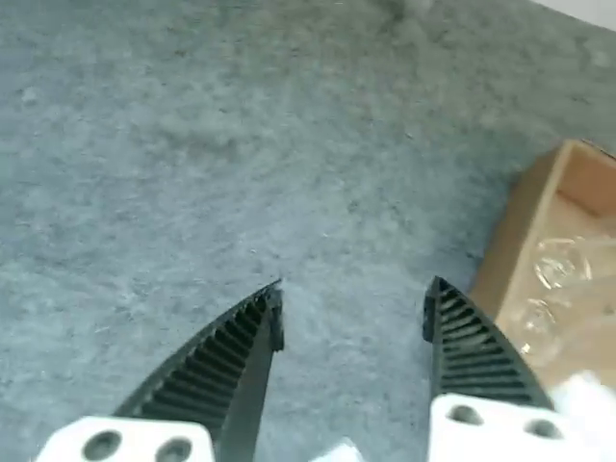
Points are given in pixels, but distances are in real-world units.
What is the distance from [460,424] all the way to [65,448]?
0.065 m

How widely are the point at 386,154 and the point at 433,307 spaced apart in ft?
0.525

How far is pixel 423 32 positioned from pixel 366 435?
0.824 feet

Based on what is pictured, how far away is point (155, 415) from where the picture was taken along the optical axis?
0.082 meters

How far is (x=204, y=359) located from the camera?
0.321 ft

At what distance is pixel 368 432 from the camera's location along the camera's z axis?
0.709ft

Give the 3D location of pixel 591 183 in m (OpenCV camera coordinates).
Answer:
(0.167, -0.028, 0.256)

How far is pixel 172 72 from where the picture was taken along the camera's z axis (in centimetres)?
25.4

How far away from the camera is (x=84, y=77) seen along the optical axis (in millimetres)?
244

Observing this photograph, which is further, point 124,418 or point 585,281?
point 585,281

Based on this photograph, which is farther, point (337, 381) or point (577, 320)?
point (577, 320)

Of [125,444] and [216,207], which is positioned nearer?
[125,444]

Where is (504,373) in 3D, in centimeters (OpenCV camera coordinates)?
(4.0, 2.9, 8.8)

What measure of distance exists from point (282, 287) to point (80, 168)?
4.84 inches

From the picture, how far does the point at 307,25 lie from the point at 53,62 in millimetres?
151

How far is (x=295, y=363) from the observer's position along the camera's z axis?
22.0 centimetres

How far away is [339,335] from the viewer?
227 millimetres

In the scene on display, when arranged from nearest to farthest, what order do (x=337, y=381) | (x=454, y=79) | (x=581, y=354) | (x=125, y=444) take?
(x=125, y=444), (x=337, y=381), (x=581, y=354), (x=454, y=79)

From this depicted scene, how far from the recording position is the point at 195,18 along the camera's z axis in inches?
10.49

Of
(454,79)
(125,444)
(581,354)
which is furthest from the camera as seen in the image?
(454,79)

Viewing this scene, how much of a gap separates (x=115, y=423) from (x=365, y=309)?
170 mm

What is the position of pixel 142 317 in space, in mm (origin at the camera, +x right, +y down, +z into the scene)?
(-81, 42, 214)

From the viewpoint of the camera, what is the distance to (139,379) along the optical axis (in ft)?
0.675
